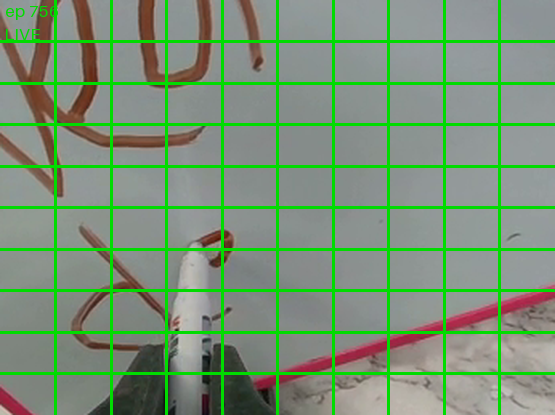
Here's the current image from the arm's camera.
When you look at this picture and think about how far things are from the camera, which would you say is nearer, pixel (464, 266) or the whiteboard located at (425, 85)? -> It looks like the whiteboard located at (425, 85) is nearer.
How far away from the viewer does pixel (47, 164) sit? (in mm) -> About 164 millimetres.
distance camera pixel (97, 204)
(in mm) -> It's roughly 174 millimetres from the lens.
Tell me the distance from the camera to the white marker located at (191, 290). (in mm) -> It's roughly 160 millimetres from the lens.
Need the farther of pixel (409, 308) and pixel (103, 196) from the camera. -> Farther: pixel (409, 308)
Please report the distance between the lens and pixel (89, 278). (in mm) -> It's about 190 millimetres away.
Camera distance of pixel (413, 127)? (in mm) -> I'd estimate 173 millimetres.
